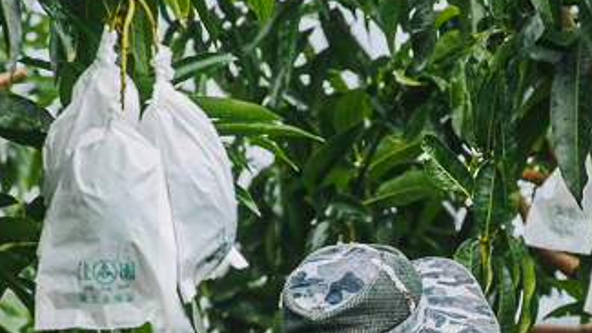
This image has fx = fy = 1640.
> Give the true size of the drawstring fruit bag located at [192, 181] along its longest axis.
~0.28 meters
